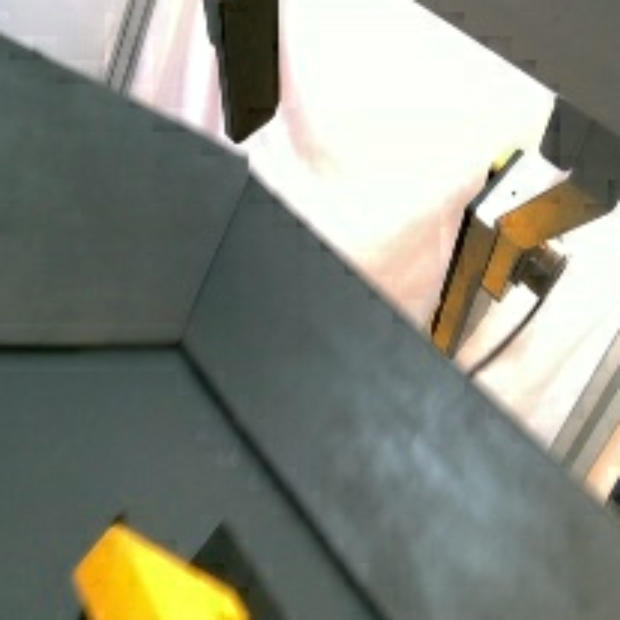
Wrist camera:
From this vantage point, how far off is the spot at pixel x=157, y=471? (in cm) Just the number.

38.9

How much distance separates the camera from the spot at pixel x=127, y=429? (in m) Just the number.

0.405

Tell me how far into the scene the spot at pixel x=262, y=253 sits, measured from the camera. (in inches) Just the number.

23.2

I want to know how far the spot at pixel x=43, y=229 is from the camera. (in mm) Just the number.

417

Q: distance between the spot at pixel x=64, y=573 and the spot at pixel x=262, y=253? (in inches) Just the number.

14.3

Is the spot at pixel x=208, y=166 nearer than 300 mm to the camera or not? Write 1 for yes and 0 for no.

0

